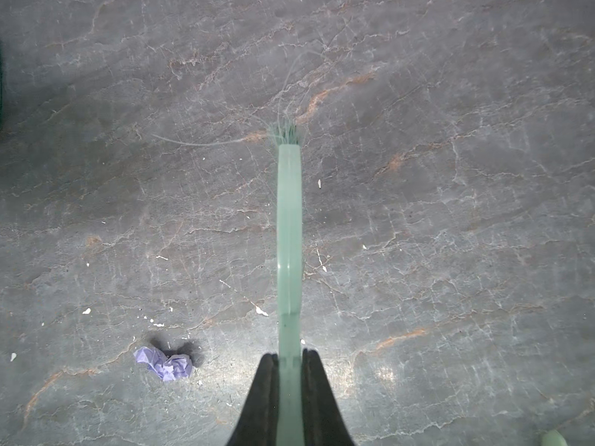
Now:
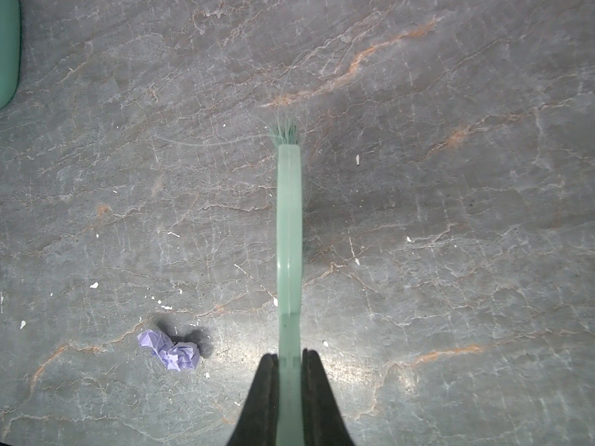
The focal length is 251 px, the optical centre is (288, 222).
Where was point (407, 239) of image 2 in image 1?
[363, 247]
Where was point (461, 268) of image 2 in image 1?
[406, 267]
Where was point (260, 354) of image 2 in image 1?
[251, 356]
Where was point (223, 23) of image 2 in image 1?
[198, 70]
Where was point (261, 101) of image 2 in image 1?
[235, 137]
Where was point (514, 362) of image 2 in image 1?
[451, 339]
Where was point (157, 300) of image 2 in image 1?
[150, 319]
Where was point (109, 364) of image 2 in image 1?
[105, 384]
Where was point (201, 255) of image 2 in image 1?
[188, 274]
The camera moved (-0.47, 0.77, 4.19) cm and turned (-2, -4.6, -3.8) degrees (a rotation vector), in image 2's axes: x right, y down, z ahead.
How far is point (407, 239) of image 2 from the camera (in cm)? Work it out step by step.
Match in image 1: (363, 247)
Lens distortion: small
With the camera's turn undone = (363, 247) rotated by (2, 4.6, 3.8) degrees = (384, 244)
Disparity in x = 384 − 407 = -23 px
Pixels from centre = 384 − 288 = 96 px
Depth = (focal length × move right − pixels from centre × move ahead) / disparity = (251 × (-0.47) − 96 × 4.19) / (-23) = (-117.97 − 402.24) / (-23) = -520.21 / (-23) = 22.6 cm
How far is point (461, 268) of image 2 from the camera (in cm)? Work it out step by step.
Match in image 1: (406, 267)
Lens distortion: small
With the camera's turn undone = (406, 267) rotated by (2, 4.6, 3.8) degrees = (428, 268)
Disparity in x = 428 − 461 = -33 px
Pixels from centre = 428 − 288 = 140 px
Depth = (focal length × move right − pixels from centre × move ahead) / disparity = (251 × (-0.47) − 140 × 4.19) / (-33) = (-117.97 − 586.6) / (-33) = -704.57 / (-33) = 21.4 cm
